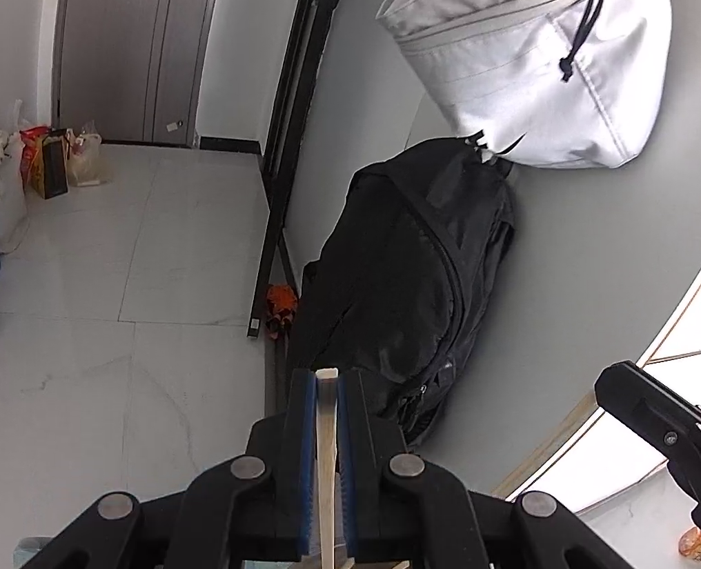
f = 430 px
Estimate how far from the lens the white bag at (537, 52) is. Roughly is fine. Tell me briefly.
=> 23 centimetres or so.
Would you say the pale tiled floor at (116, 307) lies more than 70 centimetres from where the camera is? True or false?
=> true
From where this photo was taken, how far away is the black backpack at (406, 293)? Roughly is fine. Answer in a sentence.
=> The camera is 41 centimetres from the black backpack at (406, 293).
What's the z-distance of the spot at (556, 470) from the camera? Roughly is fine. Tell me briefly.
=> About 41 centimetres.
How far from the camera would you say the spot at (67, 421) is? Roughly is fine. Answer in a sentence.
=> I'd say 77 centimetres.
